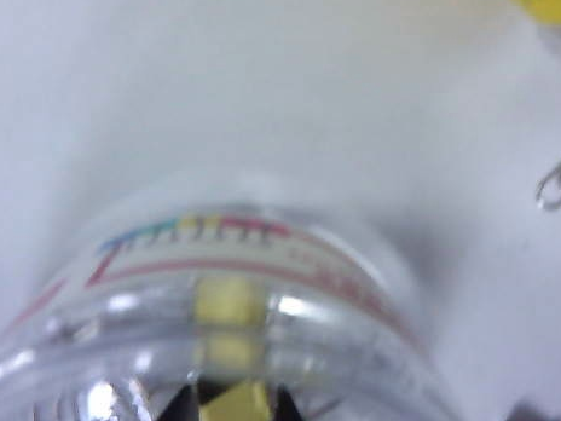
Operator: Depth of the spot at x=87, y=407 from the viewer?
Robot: 5.6 inches.
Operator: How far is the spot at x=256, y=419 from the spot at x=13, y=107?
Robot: 3.3 inches.
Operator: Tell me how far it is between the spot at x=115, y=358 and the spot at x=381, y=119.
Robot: 3.4 inches.
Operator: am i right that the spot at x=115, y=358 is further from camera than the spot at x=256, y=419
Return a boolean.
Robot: True
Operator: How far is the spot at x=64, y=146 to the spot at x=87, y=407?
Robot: 2.6 inches.
